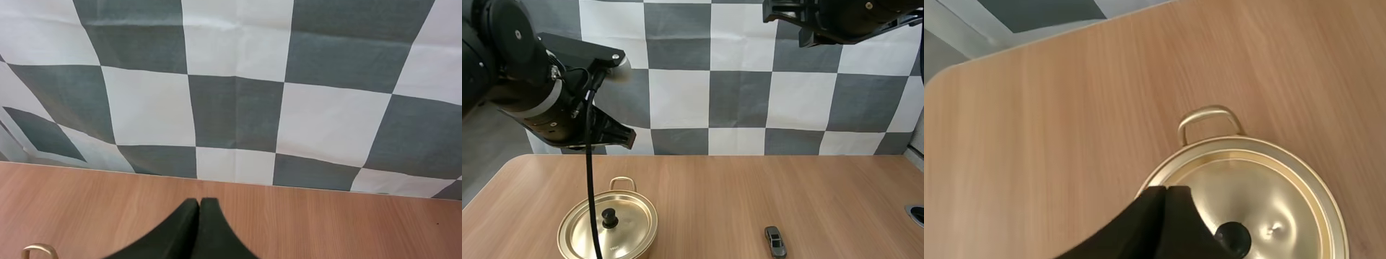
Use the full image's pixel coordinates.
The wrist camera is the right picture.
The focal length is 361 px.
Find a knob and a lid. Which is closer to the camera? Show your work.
Knob: at (1232, 238), depth ≈ 25.6 cm
Lid: at (1283, 229), depth ≈ 29.3 cm
Depths: 25.6 < 29.3
Closer: knob
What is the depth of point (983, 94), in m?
0.447
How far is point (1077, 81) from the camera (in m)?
0.432
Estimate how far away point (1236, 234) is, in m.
0.257
